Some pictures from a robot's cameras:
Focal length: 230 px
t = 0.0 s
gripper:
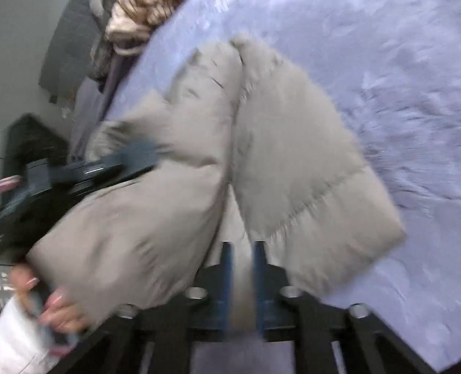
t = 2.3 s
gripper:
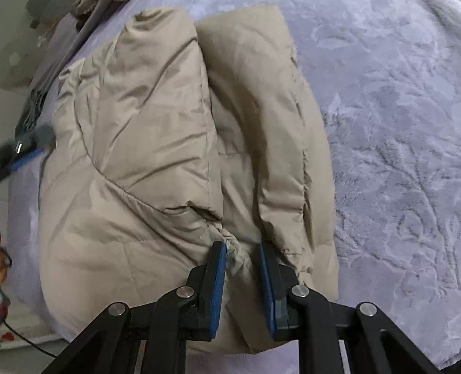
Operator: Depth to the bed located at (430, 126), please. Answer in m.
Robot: 0.128 metres
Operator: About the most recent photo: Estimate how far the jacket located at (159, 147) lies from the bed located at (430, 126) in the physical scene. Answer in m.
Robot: 0.209 metres
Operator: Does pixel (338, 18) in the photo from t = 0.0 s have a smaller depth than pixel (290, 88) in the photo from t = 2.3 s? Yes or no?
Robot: No
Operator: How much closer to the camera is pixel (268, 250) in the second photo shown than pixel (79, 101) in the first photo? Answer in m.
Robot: 1.223 metres
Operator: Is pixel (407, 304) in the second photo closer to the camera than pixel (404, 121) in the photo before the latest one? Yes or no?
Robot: Yes
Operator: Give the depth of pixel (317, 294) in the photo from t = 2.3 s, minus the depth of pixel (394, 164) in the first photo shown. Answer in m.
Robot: -0.070 metres
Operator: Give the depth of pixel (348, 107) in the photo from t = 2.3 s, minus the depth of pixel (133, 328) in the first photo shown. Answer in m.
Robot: 0.099 metres
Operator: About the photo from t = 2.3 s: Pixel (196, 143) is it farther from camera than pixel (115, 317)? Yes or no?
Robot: Yes
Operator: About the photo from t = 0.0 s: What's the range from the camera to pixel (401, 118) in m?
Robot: 0.141 metres
